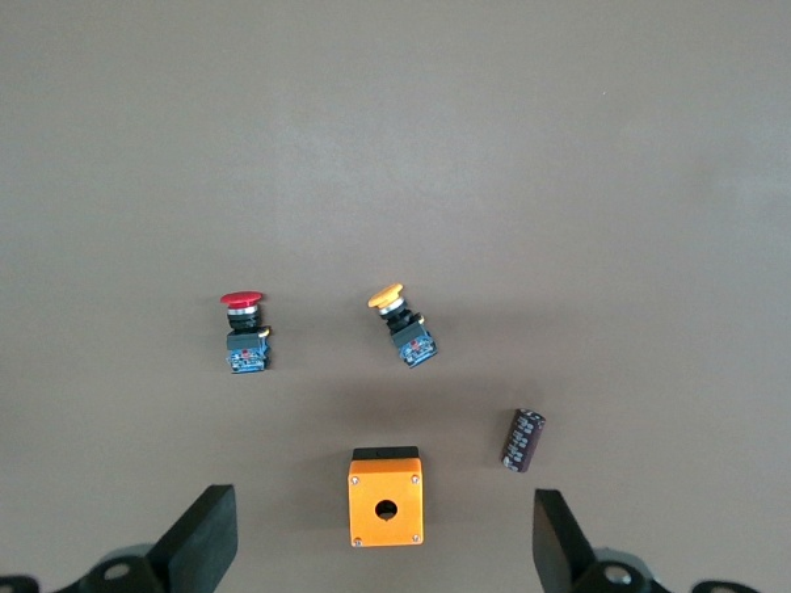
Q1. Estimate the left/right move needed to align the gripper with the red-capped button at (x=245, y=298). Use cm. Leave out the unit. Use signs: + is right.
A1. -16.0

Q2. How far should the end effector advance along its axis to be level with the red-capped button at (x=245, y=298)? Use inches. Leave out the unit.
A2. 13.4

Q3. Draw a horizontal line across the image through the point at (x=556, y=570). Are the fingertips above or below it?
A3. above

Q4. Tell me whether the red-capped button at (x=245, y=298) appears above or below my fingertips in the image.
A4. above

